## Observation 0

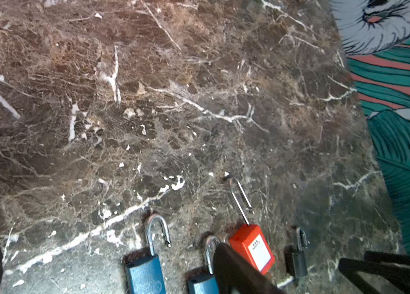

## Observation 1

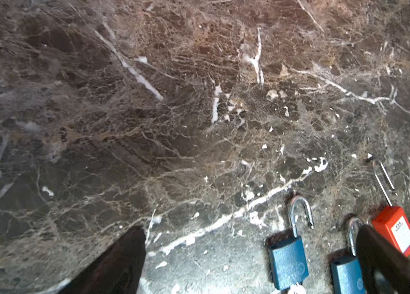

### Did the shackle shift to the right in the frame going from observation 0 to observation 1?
Yes

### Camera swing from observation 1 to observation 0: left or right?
Right

